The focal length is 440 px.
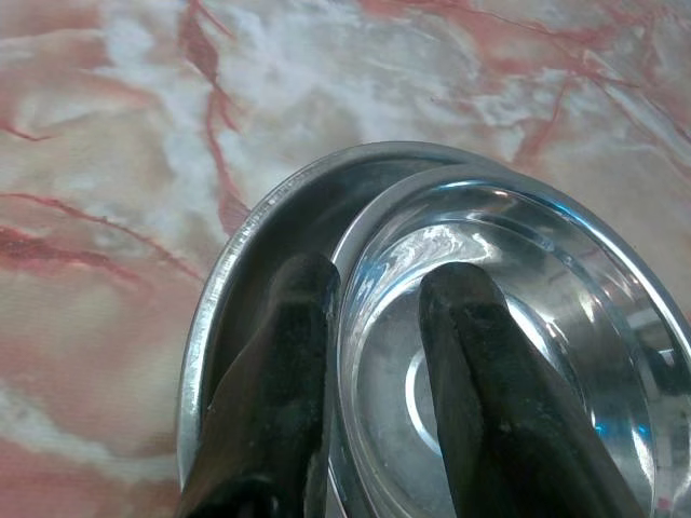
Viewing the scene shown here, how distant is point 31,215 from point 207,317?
0.08 meters

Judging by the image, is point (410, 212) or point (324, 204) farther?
point (324, 204)

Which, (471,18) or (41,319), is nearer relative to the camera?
(41,319)

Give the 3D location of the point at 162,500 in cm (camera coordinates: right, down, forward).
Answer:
(-5.2, 6.9, 12.1)

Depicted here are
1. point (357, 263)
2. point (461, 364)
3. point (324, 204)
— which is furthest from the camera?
point (324, 204)

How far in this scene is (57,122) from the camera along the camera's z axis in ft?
0.52

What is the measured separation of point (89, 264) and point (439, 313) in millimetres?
118

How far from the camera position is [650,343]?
5.96 inches

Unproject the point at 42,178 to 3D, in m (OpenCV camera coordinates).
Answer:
(-0.104, -0.027, 0.148)

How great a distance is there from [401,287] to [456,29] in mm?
223

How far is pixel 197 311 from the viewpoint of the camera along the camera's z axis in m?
0.12

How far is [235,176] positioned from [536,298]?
0.13 m

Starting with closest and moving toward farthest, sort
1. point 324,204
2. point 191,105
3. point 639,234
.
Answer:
point 324,204, point 191,105, point 639,234

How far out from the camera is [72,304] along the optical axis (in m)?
0.13

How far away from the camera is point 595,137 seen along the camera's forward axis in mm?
295

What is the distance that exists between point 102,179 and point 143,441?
9.2cm

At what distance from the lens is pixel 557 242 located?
6.37 inches

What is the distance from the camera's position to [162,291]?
14.6cm

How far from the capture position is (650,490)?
136 millimetres

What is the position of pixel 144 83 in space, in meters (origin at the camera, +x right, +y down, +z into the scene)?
(-0.084, -0.072, 0.180)

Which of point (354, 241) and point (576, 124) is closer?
point (354, 241)

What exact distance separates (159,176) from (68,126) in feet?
0.12

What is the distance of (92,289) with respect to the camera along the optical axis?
0.14 metres
